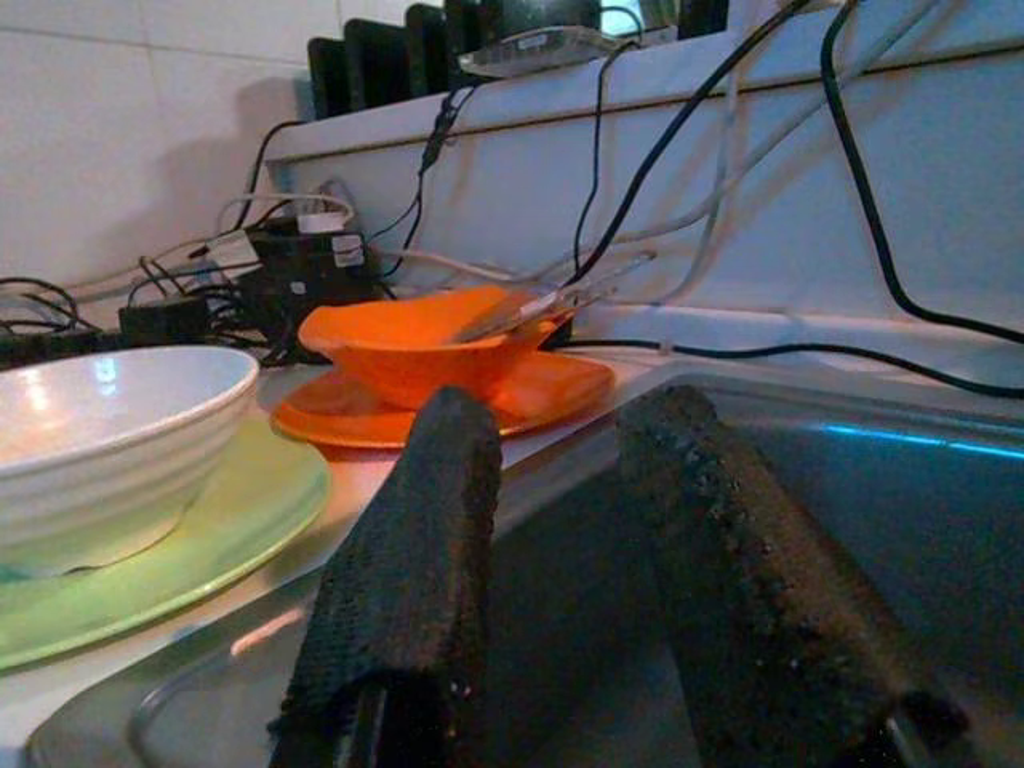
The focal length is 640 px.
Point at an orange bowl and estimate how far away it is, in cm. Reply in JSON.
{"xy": [407, 328], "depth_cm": 51.3}
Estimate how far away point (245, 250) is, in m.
0.697
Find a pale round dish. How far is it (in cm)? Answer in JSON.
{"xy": [116, 439], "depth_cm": 21.9}
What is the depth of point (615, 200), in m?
0.522
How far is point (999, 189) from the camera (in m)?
0.364
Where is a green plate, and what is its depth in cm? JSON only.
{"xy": [268, 488], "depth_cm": 32.0}
